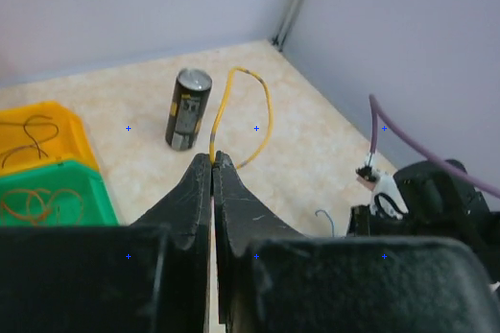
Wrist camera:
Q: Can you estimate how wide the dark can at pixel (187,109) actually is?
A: 56 mm
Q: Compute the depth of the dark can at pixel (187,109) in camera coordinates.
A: 594 mm
